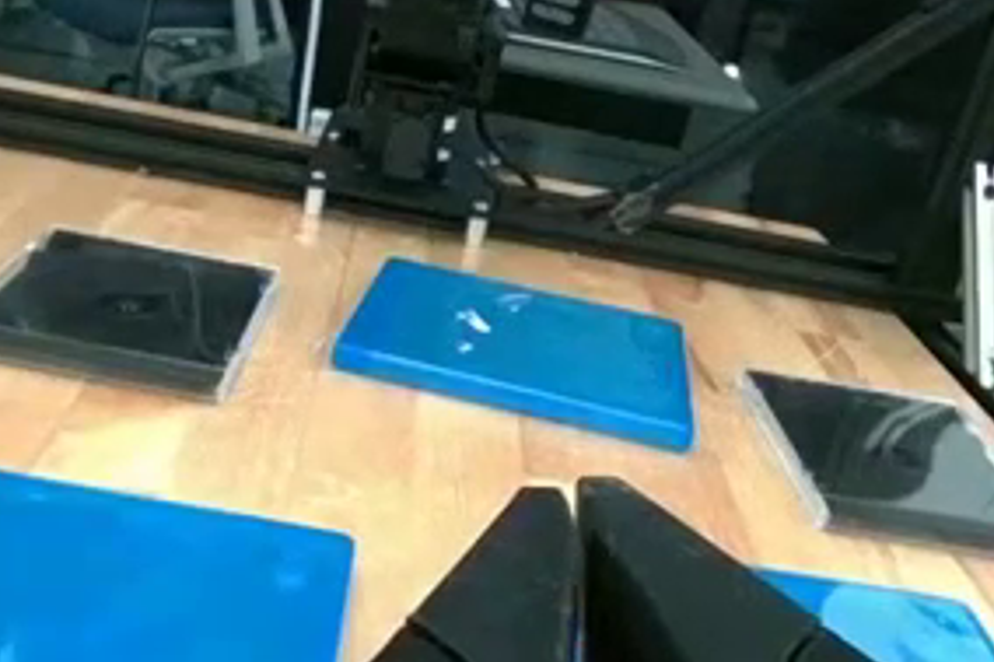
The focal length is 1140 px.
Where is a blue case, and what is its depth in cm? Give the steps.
Location: (547, 355)
Endpoints: (358, 310), (688, 389)
Size in pixels = sqrt((688 - 358)^2 + (389 - 310)^2) = 339 px
Real size ≈ 17.5 cm
Distance from the camera = focal length * real size / size in pixels = 1140 * 17.5 / 339 = 58.8 cm
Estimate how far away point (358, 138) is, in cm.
76.2
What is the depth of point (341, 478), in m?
0.457
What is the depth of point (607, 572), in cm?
8.7
